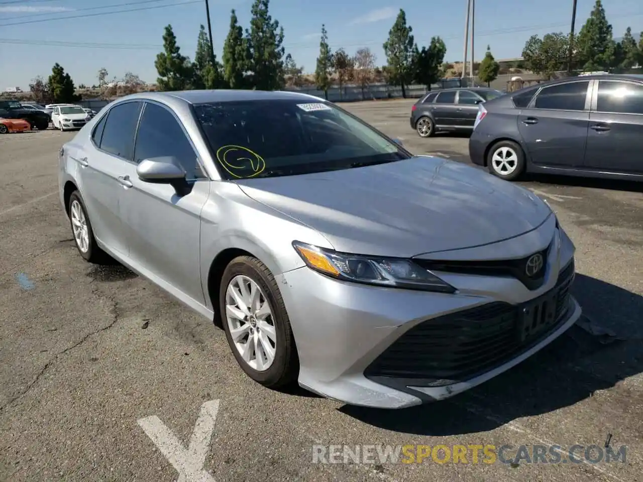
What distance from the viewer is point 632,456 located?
2.36 meters

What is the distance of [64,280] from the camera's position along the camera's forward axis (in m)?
4.81

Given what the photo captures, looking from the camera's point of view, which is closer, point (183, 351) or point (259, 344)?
point (259, 344)

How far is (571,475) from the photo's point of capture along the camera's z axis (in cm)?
228

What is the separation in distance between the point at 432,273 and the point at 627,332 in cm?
184

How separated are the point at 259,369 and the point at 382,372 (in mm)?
775

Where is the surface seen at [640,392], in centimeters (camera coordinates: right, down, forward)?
(165, 78, 282)

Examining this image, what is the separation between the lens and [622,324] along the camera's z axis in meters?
3.57

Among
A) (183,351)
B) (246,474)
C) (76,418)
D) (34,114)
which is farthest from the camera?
(34,114)

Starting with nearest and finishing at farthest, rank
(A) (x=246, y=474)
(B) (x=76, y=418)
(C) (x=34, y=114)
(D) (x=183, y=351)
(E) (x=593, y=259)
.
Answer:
(A) (x=246, y=474) → (B) (x=76, y=418) → (D) (x=183, y=351) → (E) (x=593, y=259) → (C) (x=34, y=114)

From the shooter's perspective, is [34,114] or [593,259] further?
[34,114]

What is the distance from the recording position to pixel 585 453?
2.40m

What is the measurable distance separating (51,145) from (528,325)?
68.3ft

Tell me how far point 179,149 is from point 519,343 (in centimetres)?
233

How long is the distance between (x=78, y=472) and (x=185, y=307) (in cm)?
128

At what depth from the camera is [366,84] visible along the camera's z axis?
6850 centimetres

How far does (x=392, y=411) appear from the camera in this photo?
9.08ft

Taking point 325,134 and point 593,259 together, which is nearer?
point 325,134

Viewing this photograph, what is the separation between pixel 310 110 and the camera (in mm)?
4047

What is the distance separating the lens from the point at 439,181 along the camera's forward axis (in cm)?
332

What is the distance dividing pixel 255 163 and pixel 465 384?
1752 millimetres

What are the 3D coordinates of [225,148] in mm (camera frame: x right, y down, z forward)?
(-591, -570, 3359)

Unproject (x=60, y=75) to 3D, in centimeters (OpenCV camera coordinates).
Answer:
(-2472, -1569, 5166)
